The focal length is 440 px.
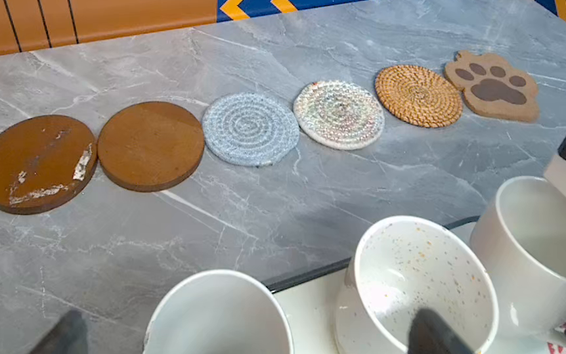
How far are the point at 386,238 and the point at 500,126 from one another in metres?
0.301

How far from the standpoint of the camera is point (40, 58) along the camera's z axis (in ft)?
1.711

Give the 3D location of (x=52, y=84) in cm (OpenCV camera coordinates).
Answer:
(-27.6, -10.3, 49.8)

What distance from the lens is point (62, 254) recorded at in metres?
0.387

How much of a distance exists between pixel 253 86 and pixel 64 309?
302 mm

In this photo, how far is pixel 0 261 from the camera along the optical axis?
0.377 meters

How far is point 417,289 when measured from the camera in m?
0.382

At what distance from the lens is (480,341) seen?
298 millimetres

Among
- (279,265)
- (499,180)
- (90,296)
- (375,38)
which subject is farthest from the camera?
(375,38)

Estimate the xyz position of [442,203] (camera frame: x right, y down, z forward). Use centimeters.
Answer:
(15.9, 2.1, 47.2)

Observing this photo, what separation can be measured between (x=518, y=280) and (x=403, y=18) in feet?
1.498

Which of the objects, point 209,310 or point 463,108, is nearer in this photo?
point 209,310

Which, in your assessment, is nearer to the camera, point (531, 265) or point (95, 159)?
point (531, 265)

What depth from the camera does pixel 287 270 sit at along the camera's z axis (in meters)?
0.408

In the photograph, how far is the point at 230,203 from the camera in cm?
43.8

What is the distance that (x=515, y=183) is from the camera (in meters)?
0.343

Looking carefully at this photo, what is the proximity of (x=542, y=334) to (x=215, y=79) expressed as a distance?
0.389m
